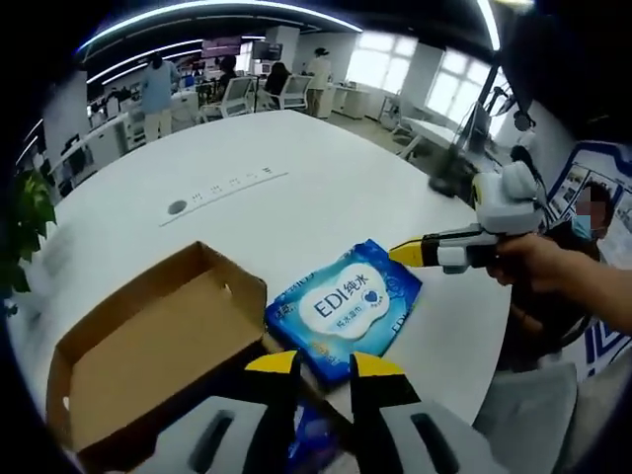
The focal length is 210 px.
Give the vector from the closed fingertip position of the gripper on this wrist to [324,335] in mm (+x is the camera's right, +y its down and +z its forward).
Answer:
(1, 26, 69)

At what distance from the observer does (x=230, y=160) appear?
0.44m

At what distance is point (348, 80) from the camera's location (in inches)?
123.18

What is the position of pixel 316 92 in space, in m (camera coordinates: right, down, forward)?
(-0.148, -2.594, 2.518)

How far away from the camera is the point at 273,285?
10.19 inches

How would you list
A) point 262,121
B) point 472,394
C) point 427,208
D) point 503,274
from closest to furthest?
point 503,274 → point 472,394 → point 427,208 → point 262,121

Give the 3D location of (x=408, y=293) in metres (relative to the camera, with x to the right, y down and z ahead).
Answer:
(0.100, 0.045, 0.236)

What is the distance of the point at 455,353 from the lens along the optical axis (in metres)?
0.24

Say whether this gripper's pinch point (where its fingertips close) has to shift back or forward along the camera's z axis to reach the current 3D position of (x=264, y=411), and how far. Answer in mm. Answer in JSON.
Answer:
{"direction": "back", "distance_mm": 69}

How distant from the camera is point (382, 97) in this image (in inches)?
123.56

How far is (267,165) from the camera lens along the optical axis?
1.462 feet

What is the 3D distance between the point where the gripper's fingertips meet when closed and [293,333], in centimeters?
7.6

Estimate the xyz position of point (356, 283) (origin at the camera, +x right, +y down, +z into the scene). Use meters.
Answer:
(0.036, 0.031, 0.236)

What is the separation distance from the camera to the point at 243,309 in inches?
6.18

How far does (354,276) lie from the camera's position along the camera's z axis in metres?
0.24

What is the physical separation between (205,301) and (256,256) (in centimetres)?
11.6

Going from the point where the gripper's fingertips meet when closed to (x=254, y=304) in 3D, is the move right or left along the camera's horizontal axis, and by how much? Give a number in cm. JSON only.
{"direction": "left", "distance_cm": 4.9}

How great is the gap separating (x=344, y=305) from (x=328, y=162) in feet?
1.37

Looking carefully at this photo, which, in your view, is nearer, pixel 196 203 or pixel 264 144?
pixel 196 203

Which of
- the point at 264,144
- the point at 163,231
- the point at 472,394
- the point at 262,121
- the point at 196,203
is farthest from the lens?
the point at 262,121

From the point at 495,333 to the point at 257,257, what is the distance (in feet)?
1.41

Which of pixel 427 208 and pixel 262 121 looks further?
pixel 262 121

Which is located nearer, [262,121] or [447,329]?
[447,329]

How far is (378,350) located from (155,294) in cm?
26.5

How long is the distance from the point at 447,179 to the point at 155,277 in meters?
0.78

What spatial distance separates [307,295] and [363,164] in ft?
1.50

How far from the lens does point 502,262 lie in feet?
0.56
